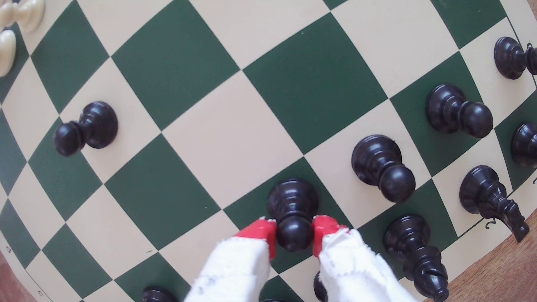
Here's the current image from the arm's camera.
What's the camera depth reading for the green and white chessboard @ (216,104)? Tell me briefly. That's 117 millimeters.
